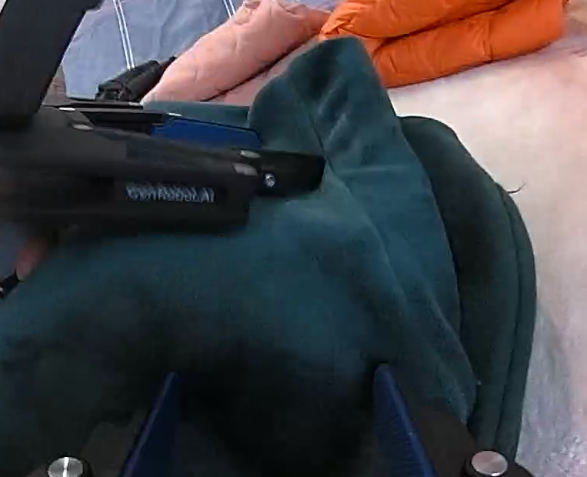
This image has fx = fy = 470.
straight-line distance pixel (32,24) to the dark green fleece garment at (256,327) - 10.9 centimetres
the dark green fleece garment at (256,327) depth - 11.8 centimetres
pixel (7,125) camera depth - 12.1 centimetres
pixel (18,181) depth value - 11.6 centimetres
